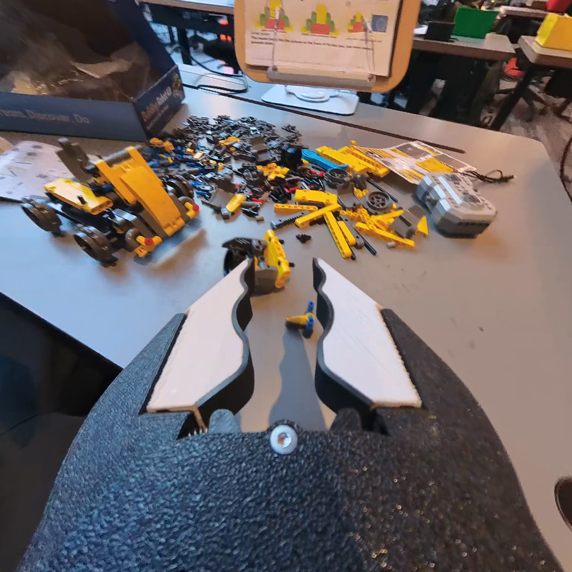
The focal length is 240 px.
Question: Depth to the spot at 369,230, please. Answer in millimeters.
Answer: 287

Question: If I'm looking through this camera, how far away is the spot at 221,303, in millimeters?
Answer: 99

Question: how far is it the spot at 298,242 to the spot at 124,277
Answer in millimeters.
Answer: 182

